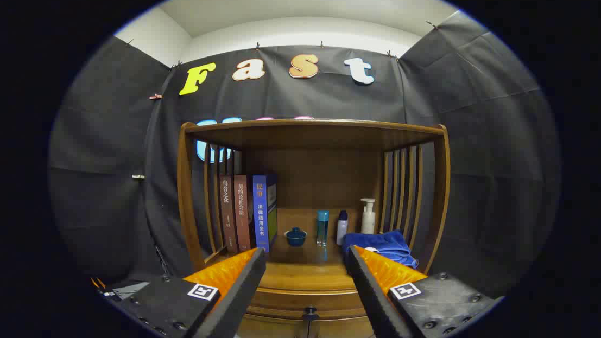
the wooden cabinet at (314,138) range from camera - 45.0 centimeters
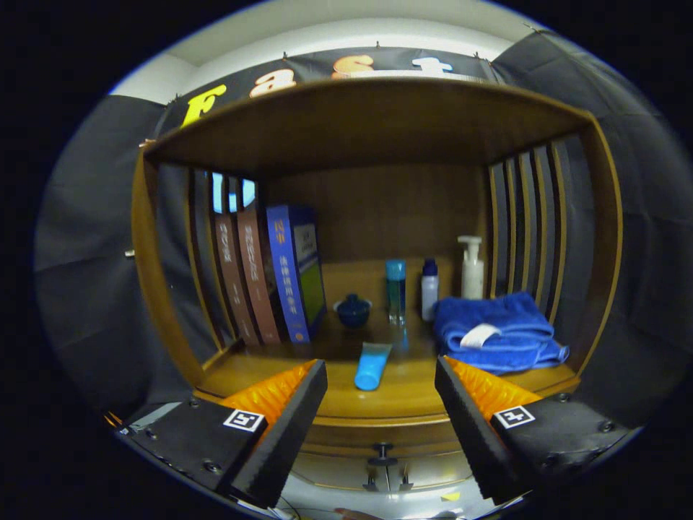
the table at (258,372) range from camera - 32.8 centimeters
